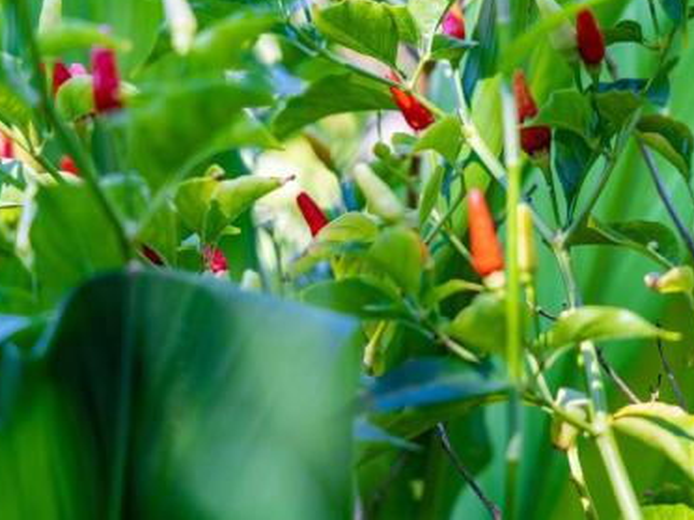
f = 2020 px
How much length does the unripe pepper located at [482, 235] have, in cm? 2.7 cm
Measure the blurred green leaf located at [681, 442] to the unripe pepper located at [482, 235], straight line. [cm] 10.0 cm
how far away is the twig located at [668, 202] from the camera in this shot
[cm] 74.8 cm
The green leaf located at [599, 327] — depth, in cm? 59.5 cm
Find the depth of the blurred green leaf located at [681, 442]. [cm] 63.9 cm
